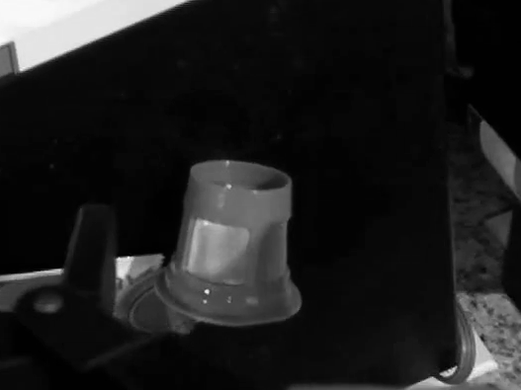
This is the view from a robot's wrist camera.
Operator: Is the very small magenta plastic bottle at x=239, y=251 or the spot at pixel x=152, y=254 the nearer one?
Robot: very small magenta plastic bottle at x=239, y=251
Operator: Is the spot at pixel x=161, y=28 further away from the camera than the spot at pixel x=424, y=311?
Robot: no
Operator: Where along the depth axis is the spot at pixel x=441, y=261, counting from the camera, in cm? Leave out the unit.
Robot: 36.3
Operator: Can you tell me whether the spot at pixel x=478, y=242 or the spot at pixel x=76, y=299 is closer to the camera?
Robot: spot at pixel x=76, y=299
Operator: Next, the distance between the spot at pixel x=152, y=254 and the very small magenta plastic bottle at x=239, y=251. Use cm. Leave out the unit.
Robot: 5.9
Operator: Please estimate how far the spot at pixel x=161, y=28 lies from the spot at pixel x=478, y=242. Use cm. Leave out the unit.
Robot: 44.0
